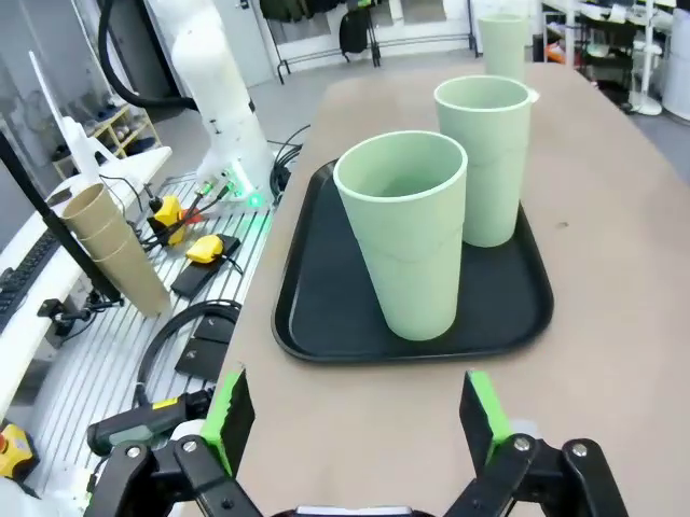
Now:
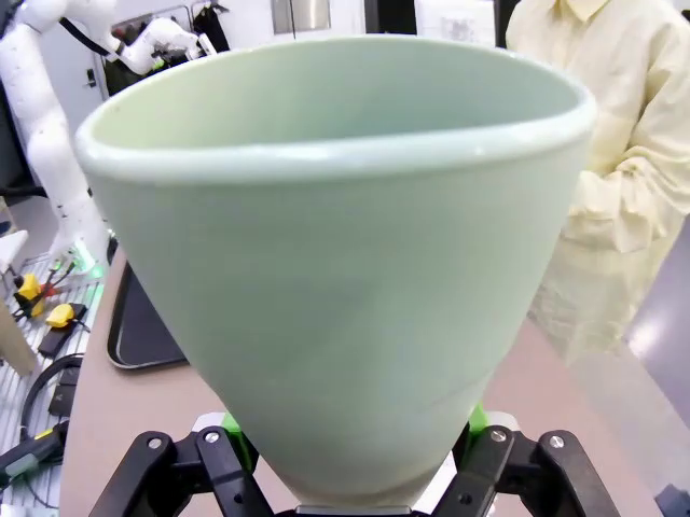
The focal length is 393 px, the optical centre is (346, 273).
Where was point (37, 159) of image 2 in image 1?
[184, 65]
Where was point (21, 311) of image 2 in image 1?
[154, 238]
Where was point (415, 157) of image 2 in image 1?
out of view
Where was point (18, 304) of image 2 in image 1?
[152, 230]
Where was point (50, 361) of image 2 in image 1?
[185, 303]
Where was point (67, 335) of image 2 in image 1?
[211, 274]
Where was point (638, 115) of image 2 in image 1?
out of view
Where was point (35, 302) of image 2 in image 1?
[174, 229]
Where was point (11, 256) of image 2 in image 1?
[150, 174]
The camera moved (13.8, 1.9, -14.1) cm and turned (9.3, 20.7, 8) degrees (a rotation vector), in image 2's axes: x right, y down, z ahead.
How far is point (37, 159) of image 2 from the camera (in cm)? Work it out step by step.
Match in image 1: (184, 65)
Lens distortion: too large to triangulate
Depth by eye ~ 61.7 cm
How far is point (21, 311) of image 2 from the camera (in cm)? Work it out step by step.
Match in image 1: (154, 238)
Lens distortion: too large to triangulate
Depth by eye ~ 71.2 cm
